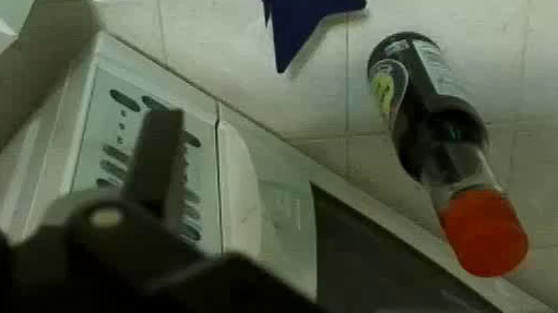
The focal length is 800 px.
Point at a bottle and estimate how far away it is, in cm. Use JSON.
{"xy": [436, 125], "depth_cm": 40.7}
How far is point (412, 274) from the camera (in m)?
0.483
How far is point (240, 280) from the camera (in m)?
0.094
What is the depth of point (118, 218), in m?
0.115
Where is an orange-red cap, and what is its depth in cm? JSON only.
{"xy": [488, 240], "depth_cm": 34.2}
